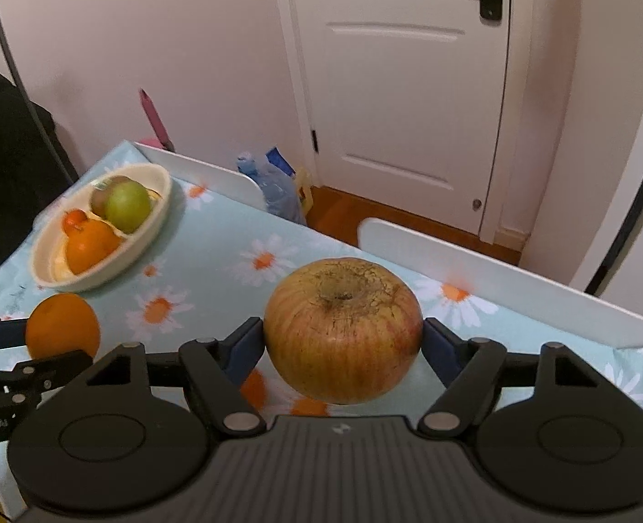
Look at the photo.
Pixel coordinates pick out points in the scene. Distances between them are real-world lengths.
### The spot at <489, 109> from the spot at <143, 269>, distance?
1028 millimeters.

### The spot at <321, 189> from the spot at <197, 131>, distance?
736 millimeters.

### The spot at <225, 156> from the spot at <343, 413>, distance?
1142 millimeters.

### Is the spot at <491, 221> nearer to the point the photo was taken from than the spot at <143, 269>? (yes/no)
No.

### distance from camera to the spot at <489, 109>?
889 millimeters.

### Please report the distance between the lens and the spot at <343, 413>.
191 millimeters.

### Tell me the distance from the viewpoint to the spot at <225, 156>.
1166 millimeters.

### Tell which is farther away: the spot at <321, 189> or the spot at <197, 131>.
The spot at <321, 189>.

